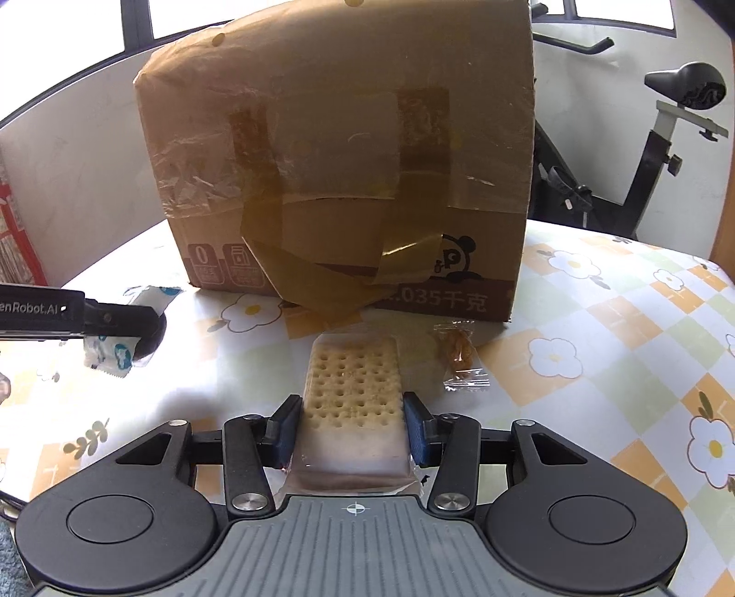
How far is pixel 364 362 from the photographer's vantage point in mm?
146

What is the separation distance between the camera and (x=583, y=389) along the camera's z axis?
18.2 cm

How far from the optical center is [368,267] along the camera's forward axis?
239 millimetres

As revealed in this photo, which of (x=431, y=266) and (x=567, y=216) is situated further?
(x=567, y=216)

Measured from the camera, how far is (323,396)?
131 millimetres

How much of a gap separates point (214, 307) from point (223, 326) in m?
0.04

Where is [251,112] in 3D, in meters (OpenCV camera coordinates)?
(-0.067, -0.139, 0.192)

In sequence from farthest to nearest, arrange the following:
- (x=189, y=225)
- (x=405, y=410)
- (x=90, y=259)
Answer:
(x=90, y=259), (x=189, y=225), (x=405, y=410)

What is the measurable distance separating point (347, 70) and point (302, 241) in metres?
0.12

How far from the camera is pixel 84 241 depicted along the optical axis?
958mm

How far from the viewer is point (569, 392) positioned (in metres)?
0.18

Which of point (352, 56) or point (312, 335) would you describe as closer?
point (352, 56)

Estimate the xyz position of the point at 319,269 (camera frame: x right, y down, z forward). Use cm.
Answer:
(-2.0, -3.2, 20.9)

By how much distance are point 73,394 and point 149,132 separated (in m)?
0.23

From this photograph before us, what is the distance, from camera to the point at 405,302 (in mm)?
256

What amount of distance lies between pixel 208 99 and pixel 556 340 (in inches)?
11.91

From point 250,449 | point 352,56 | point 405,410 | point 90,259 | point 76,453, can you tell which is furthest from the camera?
point 90,259

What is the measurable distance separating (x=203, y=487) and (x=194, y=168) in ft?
0.75

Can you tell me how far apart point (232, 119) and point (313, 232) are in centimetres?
10.2

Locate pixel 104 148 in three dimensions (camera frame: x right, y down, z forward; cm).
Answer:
(-83.8, -58.6, 83.2)

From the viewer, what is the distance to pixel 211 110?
19.6 centimetres

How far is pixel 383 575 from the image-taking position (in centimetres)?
4.1

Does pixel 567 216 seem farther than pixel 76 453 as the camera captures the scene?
Yes
